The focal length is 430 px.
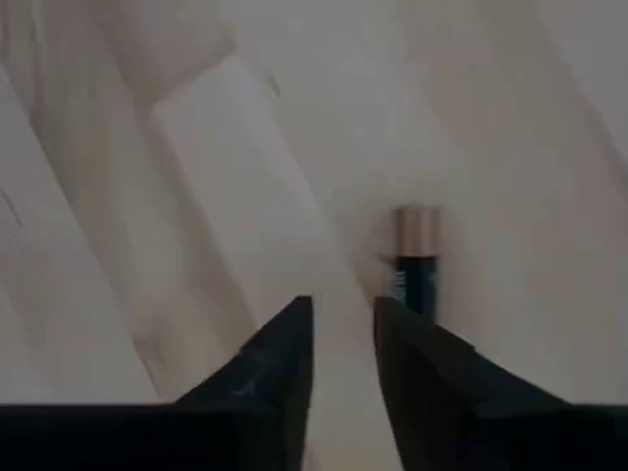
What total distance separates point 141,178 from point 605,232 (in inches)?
6.37

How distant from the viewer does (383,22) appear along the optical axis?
0.144 m

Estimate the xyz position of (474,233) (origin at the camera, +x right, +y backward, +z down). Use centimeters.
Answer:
(5.2, -14.0, -0.1)

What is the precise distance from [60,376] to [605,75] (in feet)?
0.747

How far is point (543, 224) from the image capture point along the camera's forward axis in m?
0.136

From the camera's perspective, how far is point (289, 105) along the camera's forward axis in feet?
0.495

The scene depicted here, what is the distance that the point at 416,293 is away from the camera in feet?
0.438

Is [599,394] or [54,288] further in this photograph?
[54,288]

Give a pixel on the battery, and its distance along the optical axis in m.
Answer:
(416, 266), 0.135 m

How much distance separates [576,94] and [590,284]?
0.195 ft

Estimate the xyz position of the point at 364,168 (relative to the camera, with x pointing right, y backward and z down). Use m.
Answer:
(0.017, -0.146, -0.023)

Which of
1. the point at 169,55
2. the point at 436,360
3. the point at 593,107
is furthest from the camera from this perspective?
the point at 169,55

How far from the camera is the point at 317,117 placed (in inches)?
5.87

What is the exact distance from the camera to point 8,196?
0.577 feet

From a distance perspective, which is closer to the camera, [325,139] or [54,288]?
[325,139]

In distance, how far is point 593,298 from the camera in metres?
0.134

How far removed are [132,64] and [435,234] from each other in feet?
0.428

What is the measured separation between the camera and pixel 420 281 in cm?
13.4
